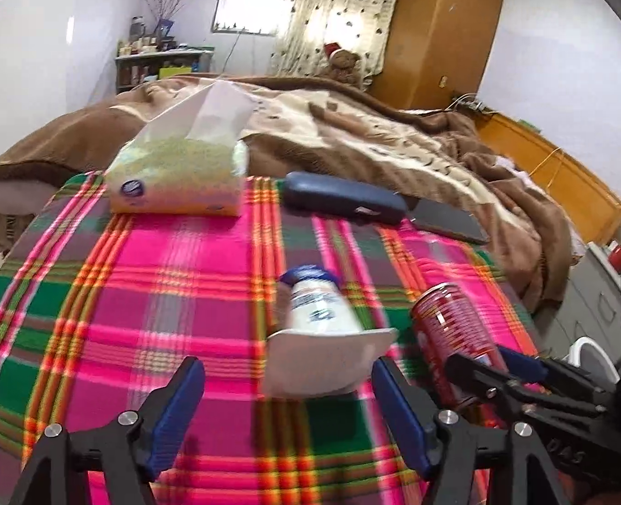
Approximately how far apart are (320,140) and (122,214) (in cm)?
45.1

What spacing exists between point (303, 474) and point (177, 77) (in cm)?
167.8

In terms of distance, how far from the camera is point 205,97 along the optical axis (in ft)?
0.696

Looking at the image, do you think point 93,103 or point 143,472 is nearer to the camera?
point 143,472

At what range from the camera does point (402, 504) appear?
0.104 meters

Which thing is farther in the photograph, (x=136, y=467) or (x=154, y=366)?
(x=154, y=366)

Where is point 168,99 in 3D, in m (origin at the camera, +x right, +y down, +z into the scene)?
(-0.355, -0.411, 0.591)

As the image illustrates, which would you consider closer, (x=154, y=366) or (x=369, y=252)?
(x=154, y=366)

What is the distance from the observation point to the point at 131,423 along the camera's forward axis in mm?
59

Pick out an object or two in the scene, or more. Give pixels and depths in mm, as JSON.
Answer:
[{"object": "tissue pack", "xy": [177, 179], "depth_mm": 226}, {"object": "white cup", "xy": [321, 331], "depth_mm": 123}]

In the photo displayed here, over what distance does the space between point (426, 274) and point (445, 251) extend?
0.231 feet

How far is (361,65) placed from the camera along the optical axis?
2.085m

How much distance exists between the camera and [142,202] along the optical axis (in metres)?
0.224

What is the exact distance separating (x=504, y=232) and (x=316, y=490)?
0.777 m

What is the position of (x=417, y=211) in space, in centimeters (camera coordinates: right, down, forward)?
(14.2, -5.6, 35.6)

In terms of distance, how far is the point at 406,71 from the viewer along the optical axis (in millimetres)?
1718

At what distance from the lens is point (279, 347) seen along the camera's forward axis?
11.6 centimetres

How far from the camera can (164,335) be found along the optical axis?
0.505 ft
